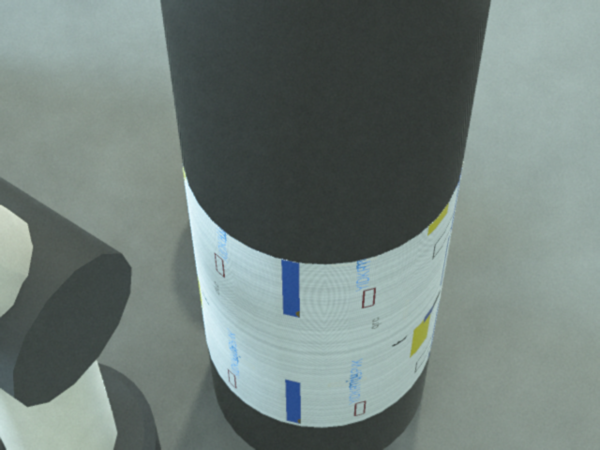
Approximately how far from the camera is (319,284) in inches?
15.27

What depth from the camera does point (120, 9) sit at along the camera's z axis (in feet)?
2.105

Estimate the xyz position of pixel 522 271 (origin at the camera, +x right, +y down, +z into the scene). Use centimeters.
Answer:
(9.6, 2.0, 55.7)

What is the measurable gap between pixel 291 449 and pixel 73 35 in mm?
250

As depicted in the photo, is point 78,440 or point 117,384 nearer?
point 78,440

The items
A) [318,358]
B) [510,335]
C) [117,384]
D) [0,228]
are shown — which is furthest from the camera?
[510,335]

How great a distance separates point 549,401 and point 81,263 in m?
0.239

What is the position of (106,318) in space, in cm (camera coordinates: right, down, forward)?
(-5.9, 2.8, 38.9)

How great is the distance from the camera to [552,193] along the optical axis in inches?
22.82

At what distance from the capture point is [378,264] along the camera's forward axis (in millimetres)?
384

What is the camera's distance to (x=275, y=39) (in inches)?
12.13

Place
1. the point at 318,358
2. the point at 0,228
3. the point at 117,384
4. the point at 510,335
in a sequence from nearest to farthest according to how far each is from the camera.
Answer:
1. the point at 0,228
2. the point at 318,358
3. the point at 117,384
4. the point at 510,335

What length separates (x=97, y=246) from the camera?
0.371m

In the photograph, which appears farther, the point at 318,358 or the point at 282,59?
the point at 318,358

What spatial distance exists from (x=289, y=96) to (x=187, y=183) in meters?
0.088

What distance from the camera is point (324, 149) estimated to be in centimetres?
33.1

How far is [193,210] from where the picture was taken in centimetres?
40.2

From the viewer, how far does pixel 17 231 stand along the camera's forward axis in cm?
35.5

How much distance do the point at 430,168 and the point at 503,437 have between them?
0.193 m

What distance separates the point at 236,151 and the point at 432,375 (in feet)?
0.709

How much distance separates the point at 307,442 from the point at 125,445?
0.225 feet

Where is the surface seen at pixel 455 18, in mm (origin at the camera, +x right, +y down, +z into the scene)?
(38, -51, 318)
